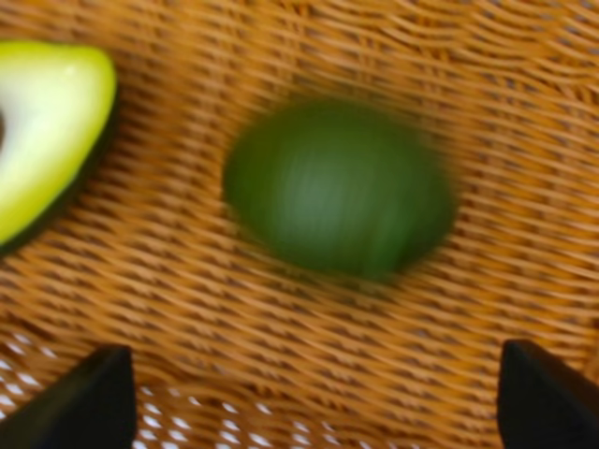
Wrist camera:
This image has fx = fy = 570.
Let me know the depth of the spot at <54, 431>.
8.6 centimeters.
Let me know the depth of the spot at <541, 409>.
10.0 centimeters.
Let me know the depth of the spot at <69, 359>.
18.6 centimeters.
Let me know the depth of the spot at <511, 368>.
11.1 centimeters.
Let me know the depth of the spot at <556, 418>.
9.5 centimeters.
